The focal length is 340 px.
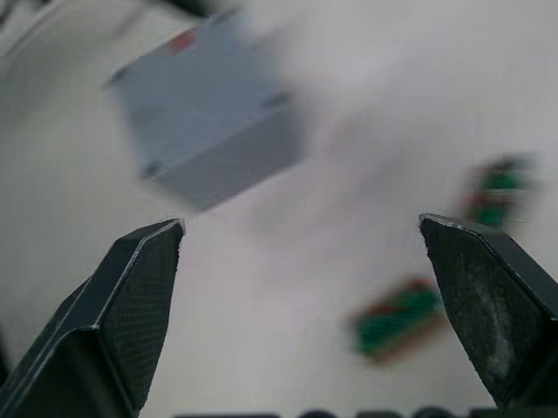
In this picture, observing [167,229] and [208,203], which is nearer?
[167,229]

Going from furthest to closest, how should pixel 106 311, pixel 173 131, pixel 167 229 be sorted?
pixel 173 131 > pixel 167 229 > pixel 106 311

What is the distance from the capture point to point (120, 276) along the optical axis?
64 mm

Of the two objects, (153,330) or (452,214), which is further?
(452,214)

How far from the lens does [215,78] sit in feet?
0.532

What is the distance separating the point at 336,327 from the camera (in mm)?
163

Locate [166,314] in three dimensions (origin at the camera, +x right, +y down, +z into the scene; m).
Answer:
(-0.029, 0.028, 0.087)

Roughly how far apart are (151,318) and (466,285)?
72 millimetres

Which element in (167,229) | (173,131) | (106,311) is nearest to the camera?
(106,311)

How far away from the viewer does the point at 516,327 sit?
6.3cm

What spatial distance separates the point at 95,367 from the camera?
0.058 metres

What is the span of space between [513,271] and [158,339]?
0.077 metres

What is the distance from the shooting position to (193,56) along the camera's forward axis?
169 millimetres

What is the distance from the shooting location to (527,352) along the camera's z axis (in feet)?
0.198

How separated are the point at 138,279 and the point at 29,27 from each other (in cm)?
31.2

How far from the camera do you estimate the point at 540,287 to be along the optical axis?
0.201 feet

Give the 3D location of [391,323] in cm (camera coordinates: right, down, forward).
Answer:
(5.1, 5.4, 15.6)

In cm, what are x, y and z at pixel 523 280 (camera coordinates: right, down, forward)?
(4.5, 1.4, 6.2)

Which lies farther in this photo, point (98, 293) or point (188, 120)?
point (188, 120)

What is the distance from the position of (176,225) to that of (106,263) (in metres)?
0.030

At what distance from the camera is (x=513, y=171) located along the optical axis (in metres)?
0.175
